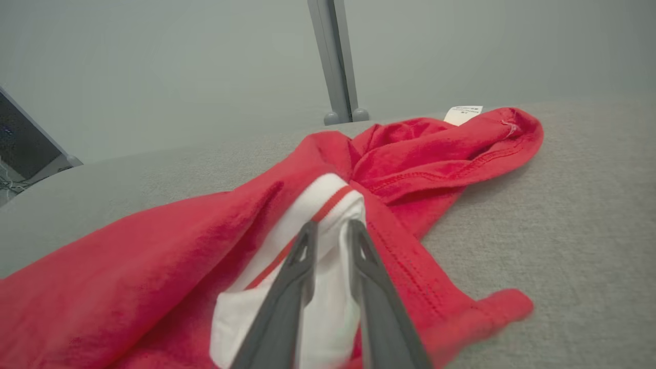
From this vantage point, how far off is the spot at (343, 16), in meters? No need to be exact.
Depth: 0.48 m.

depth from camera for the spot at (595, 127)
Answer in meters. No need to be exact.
Roughly 0.20 m.

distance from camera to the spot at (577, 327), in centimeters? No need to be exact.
Somewhere near 11 cm.

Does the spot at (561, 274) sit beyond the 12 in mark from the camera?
No

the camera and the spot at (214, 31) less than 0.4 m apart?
No

